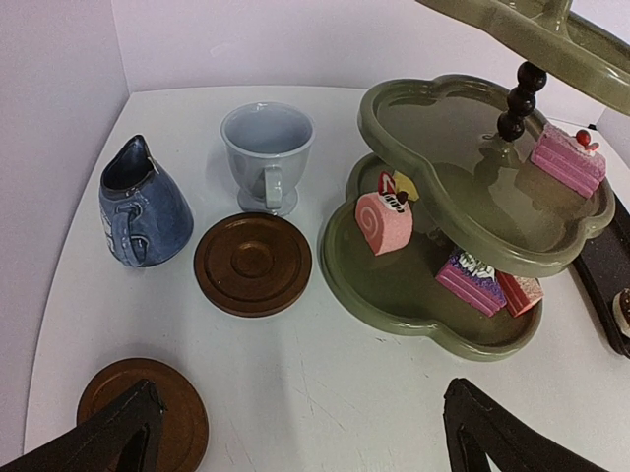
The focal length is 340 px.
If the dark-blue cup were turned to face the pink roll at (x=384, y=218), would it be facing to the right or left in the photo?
Right
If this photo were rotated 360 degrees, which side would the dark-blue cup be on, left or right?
Left
